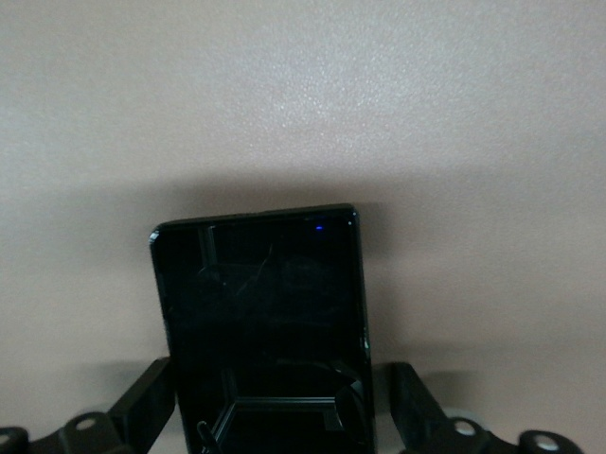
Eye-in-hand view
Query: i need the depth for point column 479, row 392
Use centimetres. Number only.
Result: 14.1
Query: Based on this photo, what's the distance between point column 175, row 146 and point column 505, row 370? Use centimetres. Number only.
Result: 14.6
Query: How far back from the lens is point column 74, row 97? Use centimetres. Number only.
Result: 12.3
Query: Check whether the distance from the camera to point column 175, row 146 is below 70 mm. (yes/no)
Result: no
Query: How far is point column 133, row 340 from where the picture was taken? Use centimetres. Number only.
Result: 14.1
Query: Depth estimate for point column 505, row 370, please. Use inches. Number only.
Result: 5.5
